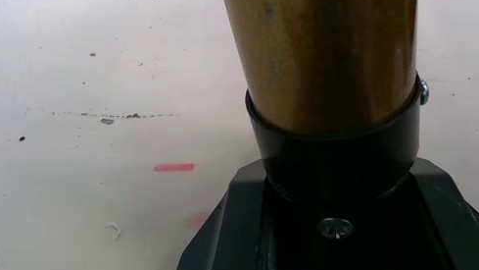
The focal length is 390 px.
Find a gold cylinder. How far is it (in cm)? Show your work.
Pixel: (335, 29)
Endpoints: (228, 14), (414, 14)
Apparent span = 414 - 228 = 186 px
Actual span ≈ 2.7 cm
Depth = focal length · actual span / apparent span = 390 · 2.7 / 186 = 5.7 cm
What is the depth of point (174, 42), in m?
0.149
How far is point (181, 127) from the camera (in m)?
0.119
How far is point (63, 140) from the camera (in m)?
0.117
